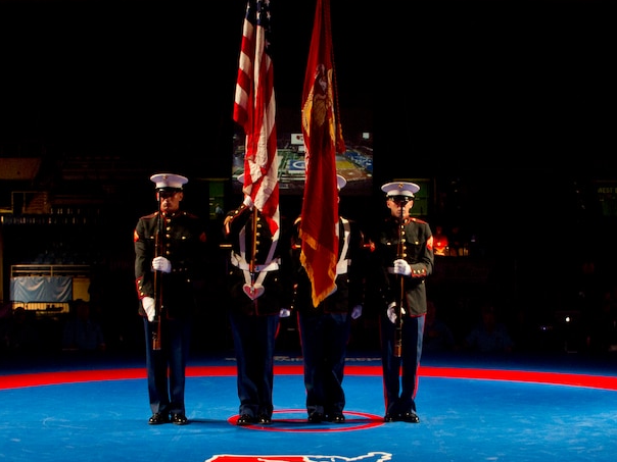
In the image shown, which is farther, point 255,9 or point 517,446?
point 255,9

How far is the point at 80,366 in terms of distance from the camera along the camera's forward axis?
555 inches

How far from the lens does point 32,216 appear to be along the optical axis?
25.2 meters

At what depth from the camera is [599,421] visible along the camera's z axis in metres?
8.56

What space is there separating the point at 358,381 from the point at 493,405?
2.70 meters

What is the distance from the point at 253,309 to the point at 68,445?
2.17 meters

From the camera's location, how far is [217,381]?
12007mm

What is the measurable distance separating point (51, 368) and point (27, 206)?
14.6 meters

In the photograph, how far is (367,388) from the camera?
1134 centimetres

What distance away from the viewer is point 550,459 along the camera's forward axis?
6.65 meters

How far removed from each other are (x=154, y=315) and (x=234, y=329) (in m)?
0.75

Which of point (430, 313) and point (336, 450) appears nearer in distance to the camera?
point (336, 450)

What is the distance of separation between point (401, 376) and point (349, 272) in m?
1.09

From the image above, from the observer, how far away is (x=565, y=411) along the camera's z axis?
9266 millimetres

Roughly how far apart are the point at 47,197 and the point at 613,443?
2225cm

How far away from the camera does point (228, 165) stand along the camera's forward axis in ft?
88.2

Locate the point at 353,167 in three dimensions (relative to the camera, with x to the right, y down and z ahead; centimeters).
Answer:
(115, -160, 2428)

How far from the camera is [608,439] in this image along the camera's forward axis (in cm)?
758

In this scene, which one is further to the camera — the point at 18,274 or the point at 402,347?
the point at 18,274

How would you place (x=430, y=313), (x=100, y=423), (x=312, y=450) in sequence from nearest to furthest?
(x=312, y=450) < (x=100, y=423) < (x=430, y=313)

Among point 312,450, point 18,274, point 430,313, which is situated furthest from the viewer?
point 18,274

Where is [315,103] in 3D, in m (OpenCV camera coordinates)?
(0.06, -1.17, 8.79)

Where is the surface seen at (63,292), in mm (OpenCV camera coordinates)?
(-6094, 1526, 23404)
